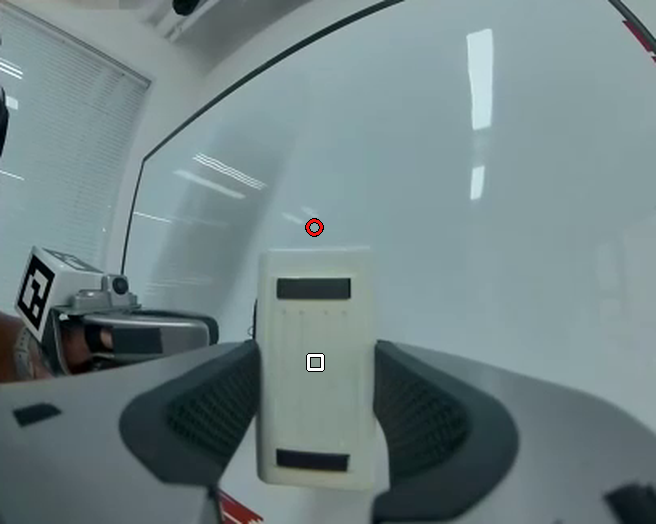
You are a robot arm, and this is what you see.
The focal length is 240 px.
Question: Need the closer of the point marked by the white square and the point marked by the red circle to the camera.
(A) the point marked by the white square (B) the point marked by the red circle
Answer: (A)

